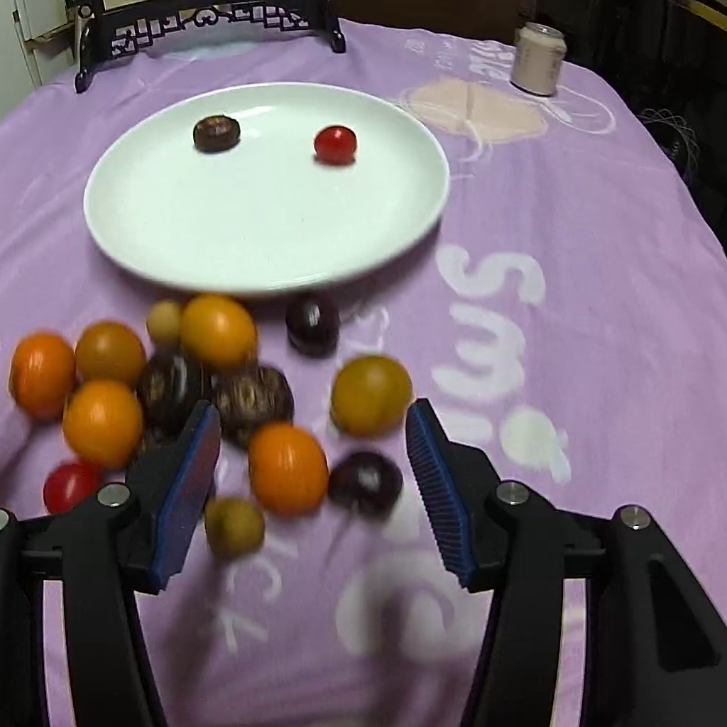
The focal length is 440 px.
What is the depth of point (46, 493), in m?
0.148
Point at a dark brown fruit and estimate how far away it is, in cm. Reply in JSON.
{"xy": [217, 131], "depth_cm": 33.2}
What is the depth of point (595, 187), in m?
0.323
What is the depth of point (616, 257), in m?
0.267
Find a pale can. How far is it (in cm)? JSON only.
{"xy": [537, 57], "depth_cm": 43.3}
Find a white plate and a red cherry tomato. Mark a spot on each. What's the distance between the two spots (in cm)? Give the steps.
White plate: at (251, 234), depth ≈ 27.7 cm
Red cherry tomato: at (334, 143), depth ≈ 31.1 cm
Offset across the image ≈ 9.3 cm
Depth offset = 31.1 − 27.7 = 3.4 cm
Distance = √(offset across the image² + depth offset²) = √(9.3² + 3.4²) = 9.9 cm
